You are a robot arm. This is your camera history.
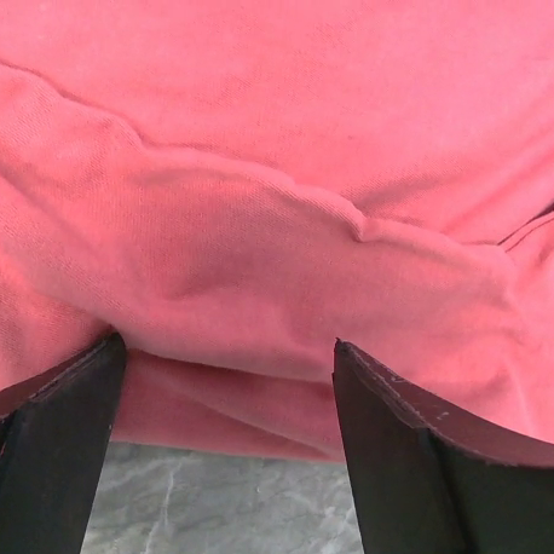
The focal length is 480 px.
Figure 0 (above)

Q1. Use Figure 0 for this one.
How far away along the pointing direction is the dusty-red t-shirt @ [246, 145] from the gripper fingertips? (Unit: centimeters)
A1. approximately 5.5 centimetres

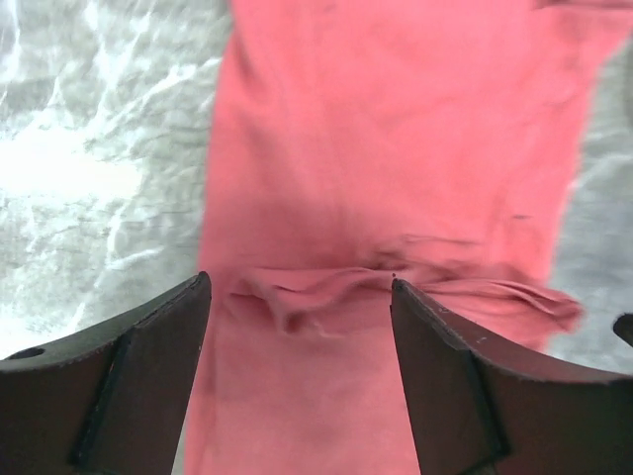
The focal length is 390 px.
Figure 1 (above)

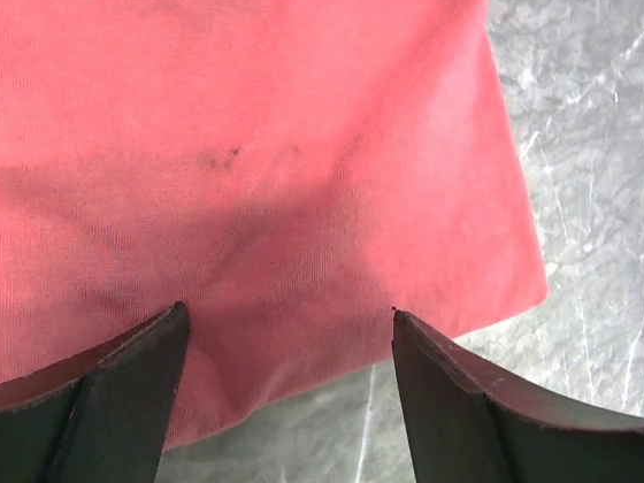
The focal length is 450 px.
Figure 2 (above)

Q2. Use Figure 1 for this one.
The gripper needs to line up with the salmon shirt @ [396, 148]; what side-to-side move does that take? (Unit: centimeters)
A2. right 5.9 centimetres

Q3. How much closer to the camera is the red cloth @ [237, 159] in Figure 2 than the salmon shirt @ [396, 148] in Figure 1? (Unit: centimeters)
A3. 10.8 centimetres

